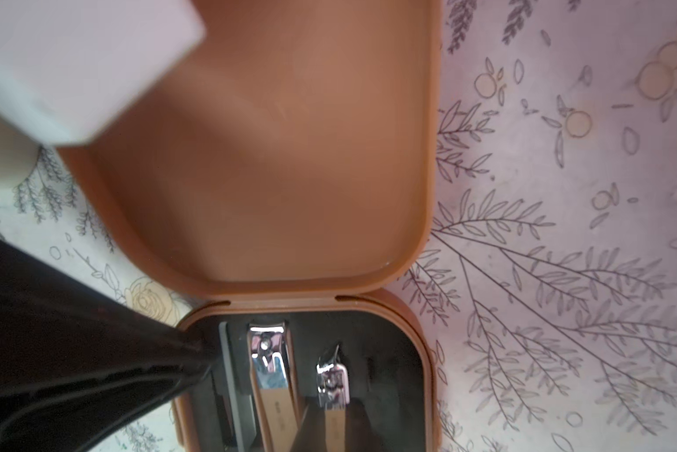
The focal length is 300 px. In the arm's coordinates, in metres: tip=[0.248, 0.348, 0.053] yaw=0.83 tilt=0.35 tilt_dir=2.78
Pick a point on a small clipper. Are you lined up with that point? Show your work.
Small clipper: pixel (333, 377)
Where the gripper would land: (342, 383)
Offset right in the image ≈ -0.004 m
Offset up in the image ≈ 0.002 m
Image right, in the arm's axes = (cos(yaw), sin(yaw)) = (cos(0.83), sin(0.83)) = (0.675, 0.738)
Image up, in the arm's axes = (-sin(yaw), cos(yaw)) = (-0.738, 0.675)
Move = offset right × image right + offset up × image up = -0.004 × (0.675, 0.738) + 0.002 × (-0.738, 0.675) = (-0.004, -0.002) m
New position = tip + move = (0.248, 0.348) + (-0.004, -0.002) = (0.244, 0.346) m
Length of the move = √((-0.004)² + (-0.002)²) = 0.004 m
Lined up (within 0.02 m)? 0.004 < 0.02, so yes
